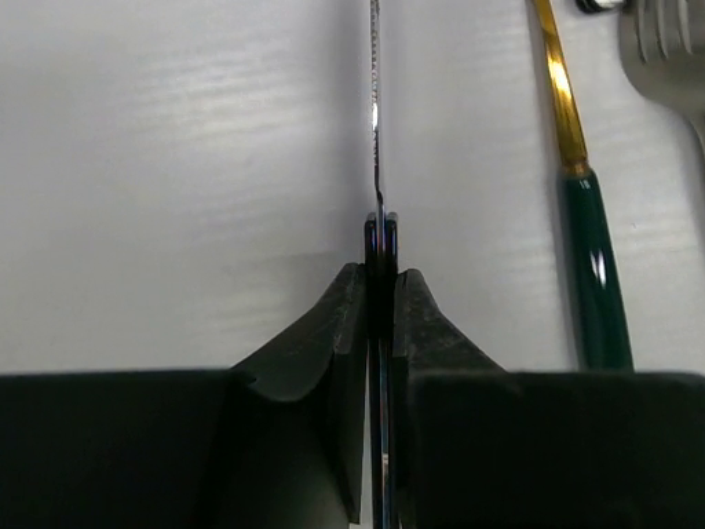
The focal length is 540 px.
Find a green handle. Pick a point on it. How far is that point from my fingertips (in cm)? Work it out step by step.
Where the fingertips would meet: pixel (384, 273), depth: about 14.9 cm
Green handle: pixel (599, 310), depth: about 15.5 cm
Forward = object depth - fingertip depth = 15.5 - 14.9 = 0.6 cm
Right of the fingertips: about 6.2 cm
Down from the fingertips: about 1.2 cm
Distance = sqrt(forward^2 + right^2 + down^2) = sqrt(0.6^2 + 6.2^2 + 1.2^2) = 6.3 cm
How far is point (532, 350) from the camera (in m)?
0.168
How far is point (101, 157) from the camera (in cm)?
14.4
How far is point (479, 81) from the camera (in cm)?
14.7
